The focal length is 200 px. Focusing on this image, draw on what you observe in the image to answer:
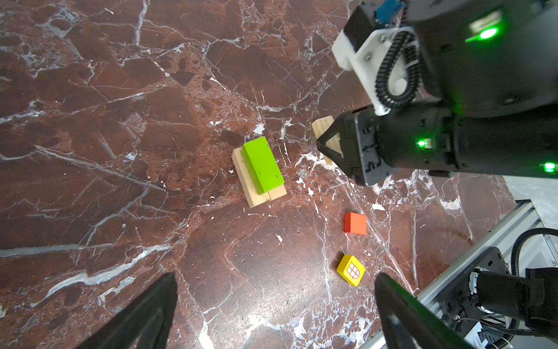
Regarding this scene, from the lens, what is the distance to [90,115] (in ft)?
0.797

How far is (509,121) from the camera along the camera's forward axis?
110mm

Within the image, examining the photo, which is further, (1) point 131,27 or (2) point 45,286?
(1) point 131,27

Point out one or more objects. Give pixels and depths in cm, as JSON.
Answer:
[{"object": "lime-green bar", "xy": [262, 164], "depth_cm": 23.6}]

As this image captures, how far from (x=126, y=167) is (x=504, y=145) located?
34.5 centimetres

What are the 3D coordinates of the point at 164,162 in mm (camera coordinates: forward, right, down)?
(258, -149, -14)

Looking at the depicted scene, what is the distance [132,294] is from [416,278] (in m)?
0.426

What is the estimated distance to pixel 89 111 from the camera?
244 mm

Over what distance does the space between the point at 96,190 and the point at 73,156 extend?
4.6 cm

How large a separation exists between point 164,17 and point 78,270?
33.7 cm

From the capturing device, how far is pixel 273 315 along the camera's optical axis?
0.259m

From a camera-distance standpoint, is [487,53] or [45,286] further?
[45,286]

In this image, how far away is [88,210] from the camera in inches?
8.78

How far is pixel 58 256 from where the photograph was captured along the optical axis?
0.679 feet

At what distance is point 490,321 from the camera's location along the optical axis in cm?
36.2

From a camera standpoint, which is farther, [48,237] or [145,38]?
[145,38]

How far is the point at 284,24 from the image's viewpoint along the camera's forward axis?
37.1cm

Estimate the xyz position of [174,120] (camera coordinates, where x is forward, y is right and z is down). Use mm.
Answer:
(273, -144, -69)
